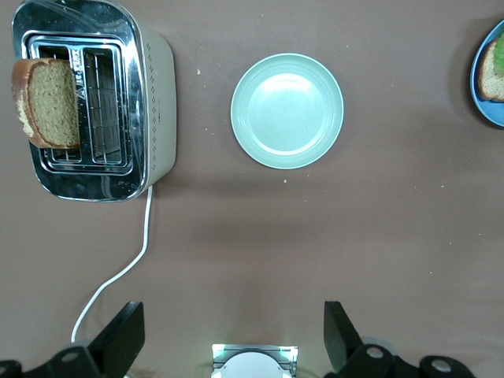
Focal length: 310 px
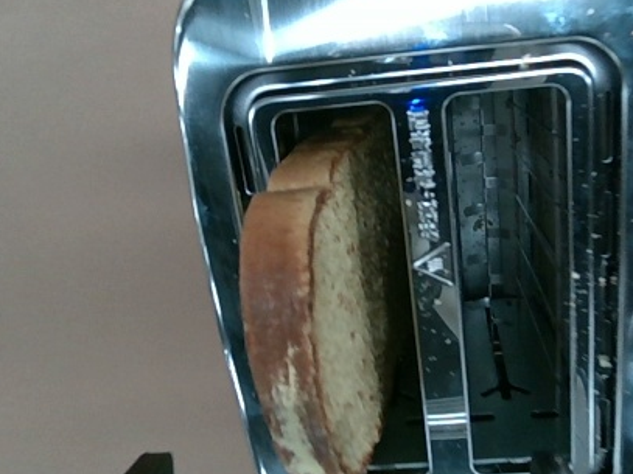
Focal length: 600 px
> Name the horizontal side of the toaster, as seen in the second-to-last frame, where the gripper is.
right
